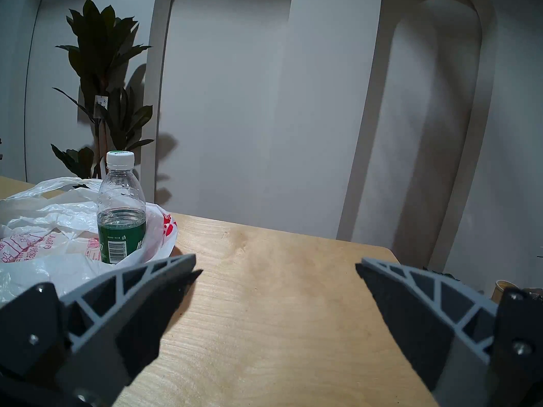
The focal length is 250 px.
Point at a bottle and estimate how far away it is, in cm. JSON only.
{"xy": [120, 200], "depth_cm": 29.0}
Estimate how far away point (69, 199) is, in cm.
44.4
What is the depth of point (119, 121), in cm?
138.5
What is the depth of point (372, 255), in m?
0.529
